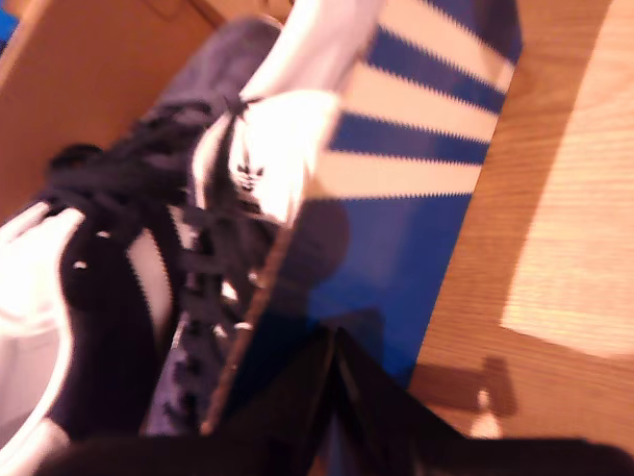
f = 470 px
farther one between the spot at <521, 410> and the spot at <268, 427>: The spot at <521, 410>.
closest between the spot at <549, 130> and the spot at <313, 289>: The spot at <313, 289>.
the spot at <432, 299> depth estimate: 8.0 inches.
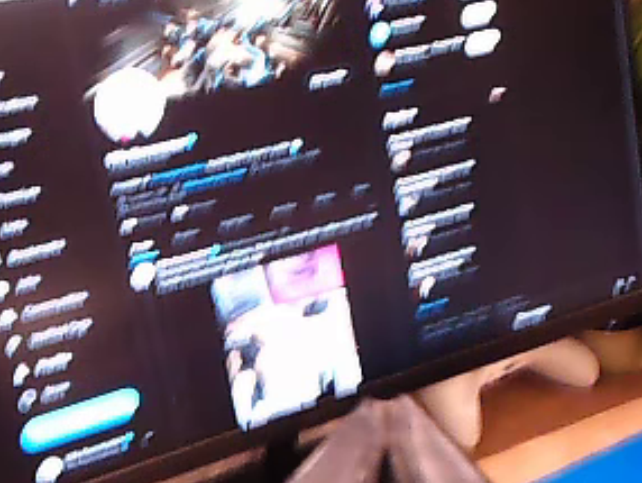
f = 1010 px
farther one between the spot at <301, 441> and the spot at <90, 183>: The spot at <301, 441>.
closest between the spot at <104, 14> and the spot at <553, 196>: The spot at <104, 14>.
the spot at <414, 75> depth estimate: 25.3 inches.
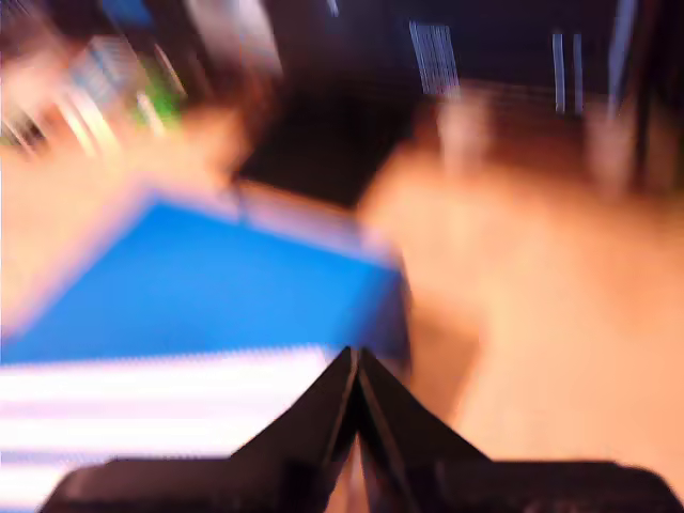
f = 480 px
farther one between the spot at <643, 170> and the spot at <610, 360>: The spot at <643, 170>.
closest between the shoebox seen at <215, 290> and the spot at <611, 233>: The shoebox seen at <215, 290>.
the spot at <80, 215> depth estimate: 21.2 inches.
